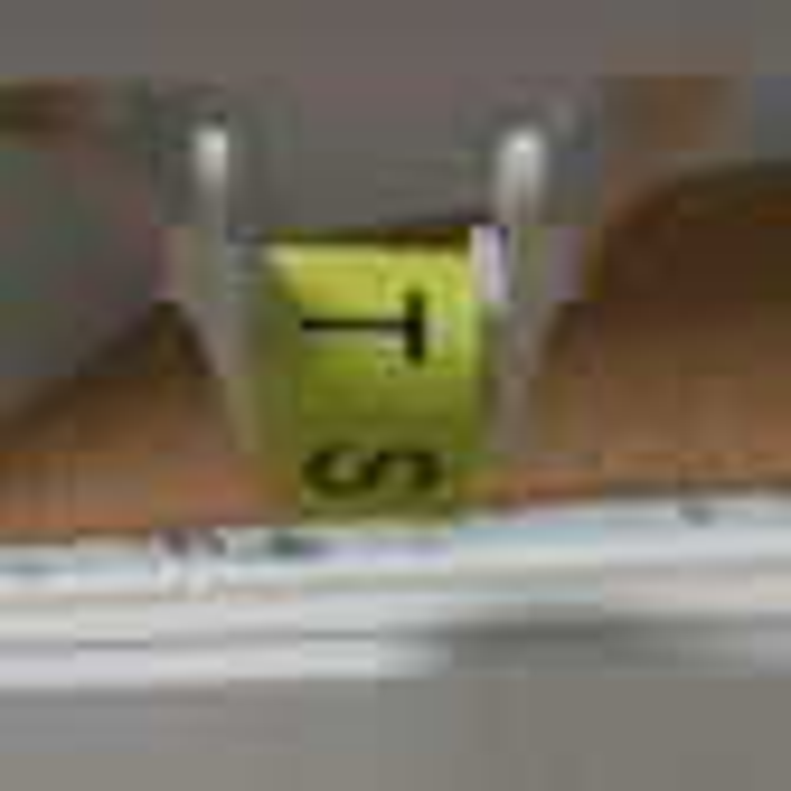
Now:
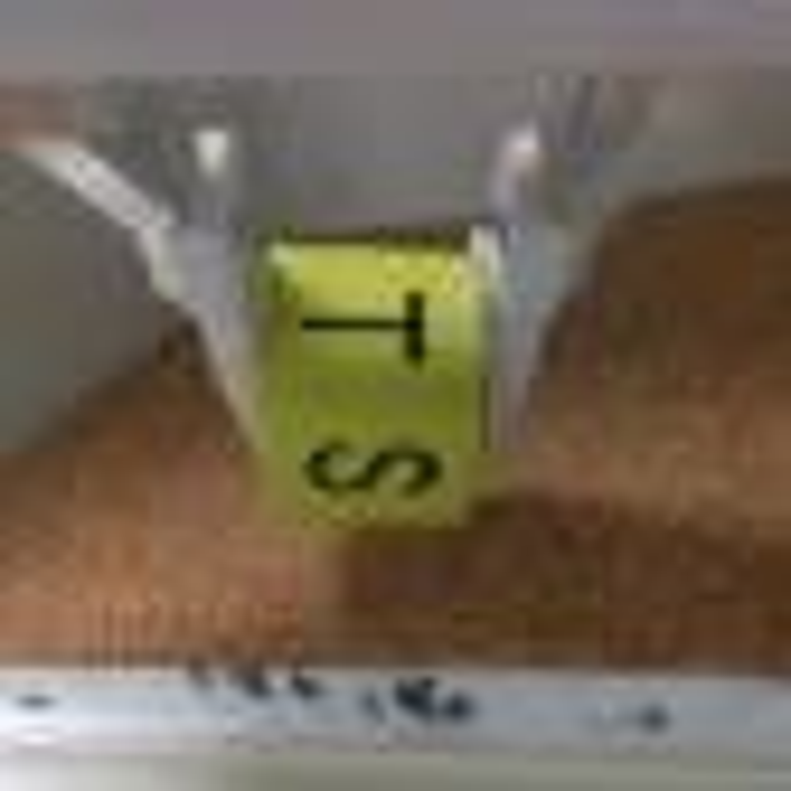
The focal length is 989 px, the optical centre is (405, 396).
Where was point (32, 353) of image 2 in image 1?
[15, 340]
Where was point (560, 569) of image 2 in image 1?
hidden
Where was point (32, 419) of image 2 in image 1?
[17, 390]
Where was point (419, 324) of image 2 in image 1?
moved
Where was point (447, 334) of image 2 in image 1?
moved
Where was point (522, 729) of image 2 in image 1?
[348, 559]
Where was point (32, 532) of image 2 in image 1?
[21, 466]
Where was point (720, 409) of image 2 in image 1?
hidden
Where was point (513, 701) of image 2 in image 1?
[342, 542]
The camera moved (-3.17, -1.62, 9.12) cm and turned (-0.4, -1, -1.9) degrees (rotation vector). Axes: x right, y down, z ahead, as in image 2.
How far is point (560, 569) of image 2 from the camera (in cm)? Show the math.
Same point in image 1: hidden, so can't triangulate
Depth ≈ 18.7 cm
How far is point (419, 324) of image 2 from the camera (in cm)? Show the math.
Same point in image 1: it moved, so can't triangulate
Depth ≈ 17.3 cm
